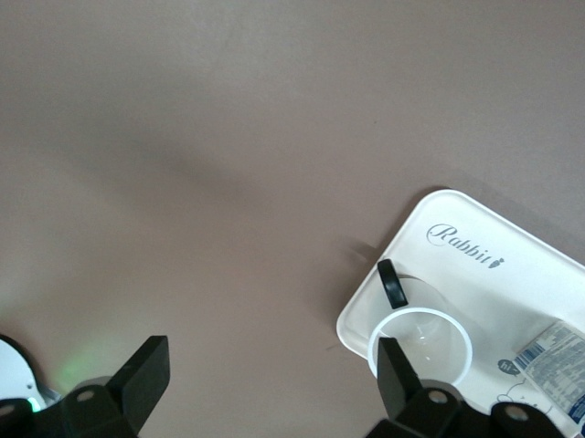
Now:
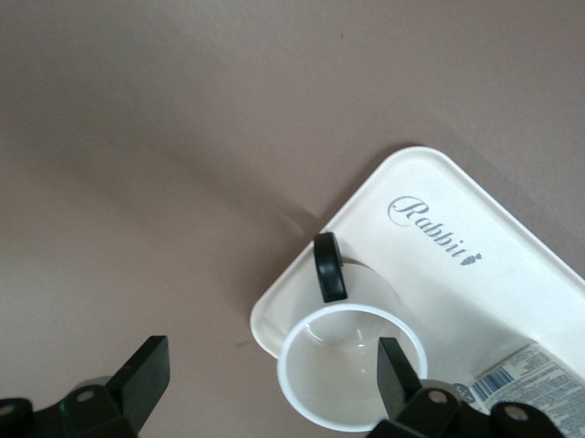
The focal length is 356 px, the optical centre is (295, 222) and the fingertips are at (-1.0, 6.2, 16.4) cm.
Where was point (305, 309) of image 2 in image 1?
[379, 316]
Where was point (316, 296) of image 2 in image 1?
[386, 305]
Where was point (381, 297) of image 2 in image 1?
[432, 300]
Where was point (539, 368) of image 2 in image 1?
[563, 339]
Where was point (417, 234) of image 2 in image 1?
[451, 250]
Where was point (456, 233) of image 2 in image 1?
[481, 245]
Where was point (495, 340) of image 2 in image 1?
[527, 322]
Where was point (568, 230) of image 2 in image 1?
[568, 232]
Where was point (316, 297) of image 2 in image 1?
[386, 305]
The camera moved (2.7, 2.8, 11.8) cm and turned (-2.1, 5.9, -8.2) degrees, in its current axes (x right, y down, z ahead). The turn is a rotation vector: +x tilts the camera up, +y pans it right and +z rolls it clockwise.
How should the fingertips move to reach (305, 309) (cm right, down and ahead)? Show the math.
Same point in image 1: (379, 316)
Lens distortion: small
With the camera's turn undone = (379, 316) rotated by (2.1, -5.9, 8.2) degrees = (328, 309)
Shift in x = 328 − 305 = 23 px
Pixels from centre = 328 − 295 = 33 px
Depth = (focal length × move right − pixels from centre × move ahead) ÷ shift = (356 × 2.7 − 33 × 11.8) ÷ 23 = (961.2 − 389.4) ÷ 23 = 571.8 ÷ 23 = 24.9 cm
Right of the camera = (x − centre x) × depth ÷ focal length = (305 − 295) × 24.9 ÷ 356 = 0.7 cm
Down from the camera = (y − centre y) × depth ÷ focal length = (309 − 222) × 24.9 ÷ 356 = 6.1 cm
Offset = (right, down, depth) − fingertips = (0.7, 6.1, 24.9) − (-1.0, 6.2, 16.4) = (1.7, -0.1, 8.5) cm
If I closed now, would that point be between the fingertips? no
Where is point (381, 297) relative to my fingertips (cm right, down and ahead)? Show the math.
Same point in image 1: (432, 300)
Lens distortion: small
With the camera's turn undone = (432, 300) rotated by (2.1, -5.9, 8.2) degrees = (380, 300)
Shift in y = 300 − 297 = 3 px, too small to triangulate
Depth ≈ 24.8 cm
Right of the camera = (x − centre x) × depth ÷ focal length = (381 − 295) × 24.8 ÷ 356 = 6.0 cm
Down from the camera = (y − centre y) × depth ÷ focal length = (297 − 222) × 24.8 ÷ 356 = 5.2 cm
Offset = (right, down, depth) − fingertips = (6.0, 5.2, 24.8) − (-1.0, 6.2, 16.4) = (7.0, -1.0, 8.4) cm
If I closed now, would that point be between the fingertips? no
